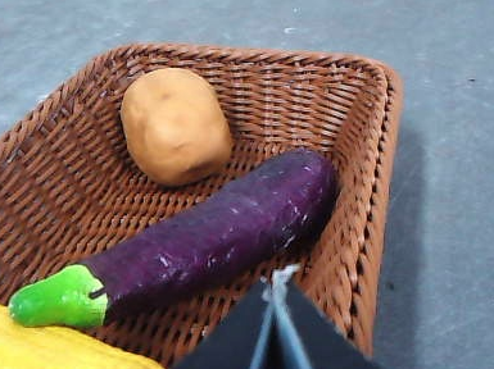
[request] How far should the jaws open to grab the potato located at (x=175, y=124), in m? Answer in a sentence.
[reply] A grasp on the potato located at (x=175, y=124) requires a jaw opening of about 0.05 m.
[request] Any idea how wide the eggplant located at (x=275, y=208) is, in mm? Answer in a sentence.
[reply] A gripper closing on the eggplant located at (x=275, y=208) needs an opening of about 34 mm.
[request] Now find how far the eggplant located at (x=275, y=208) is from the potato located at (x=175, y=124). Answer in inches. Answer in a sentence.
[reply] The straight-line distance between the potato located at (x=175, y=124) and the eggplant located at (x=275, y=208) is 3 in.
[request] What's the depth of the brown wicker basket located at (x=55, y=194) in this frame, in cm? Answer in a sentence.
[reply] The range from the camera to the brown wicker basket located at (x=55, y=194) is 30 cm.
